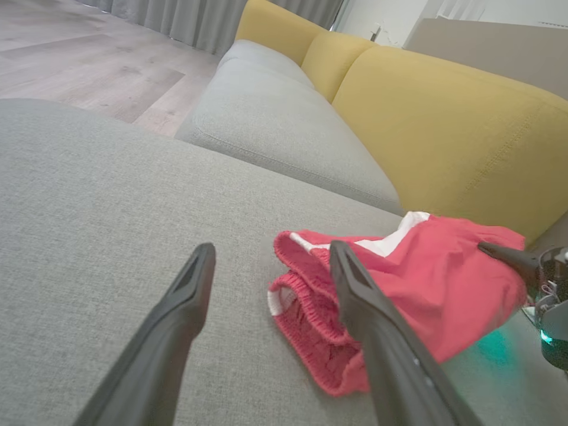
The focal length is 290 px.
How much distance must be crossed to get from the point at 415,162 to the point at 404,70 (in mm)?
425

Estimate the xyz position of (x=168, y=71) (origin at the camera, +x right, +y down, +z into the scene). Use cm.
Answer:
(-83.0, -101.4, 206.3)

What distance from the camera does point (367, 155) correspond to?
2.872 feet

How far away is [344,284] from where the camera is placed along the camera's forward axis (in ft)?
0.28

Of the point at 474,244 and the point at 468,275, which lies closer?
the point at 468,275

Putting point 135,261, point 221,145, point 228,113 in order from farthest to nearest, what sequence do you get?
1. point 228,113
2. point 221,145
3. point 135,261

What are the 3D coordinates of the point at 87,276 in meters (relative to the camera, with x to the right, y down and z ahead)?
(-0.133, 0.043, 0.185)

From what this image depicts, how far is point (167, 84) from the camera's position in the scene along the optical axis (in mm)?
1811

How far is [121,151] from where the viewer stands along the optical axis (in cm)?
32.8

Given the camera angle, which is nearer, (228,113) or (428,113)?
(228,113)

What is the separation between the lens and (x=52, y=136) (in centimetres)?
30.0

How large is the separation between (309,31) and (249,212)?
2718 millimetres

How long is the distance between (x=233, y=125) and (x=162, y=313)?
0.60 m

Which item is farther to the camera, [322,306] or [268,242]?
[268,242]

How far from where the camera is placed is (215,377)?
170 mm

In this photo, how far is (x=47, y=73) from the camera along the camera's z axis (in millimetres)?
1278

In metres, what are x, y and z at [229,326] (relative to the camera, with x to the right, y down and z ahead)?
(-0.039, 0.080, 0.199)

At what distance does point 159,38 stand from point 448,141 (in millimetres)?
3166

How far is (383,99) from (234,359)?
1.11m

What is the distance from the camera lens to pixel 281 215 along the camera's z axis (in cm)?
33.8

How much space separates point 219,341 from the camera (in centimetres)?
18.7

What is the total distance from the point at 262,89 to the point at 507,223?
0.77 metres

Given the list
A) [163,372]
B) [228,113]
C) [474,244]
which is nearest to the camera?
[163,372]
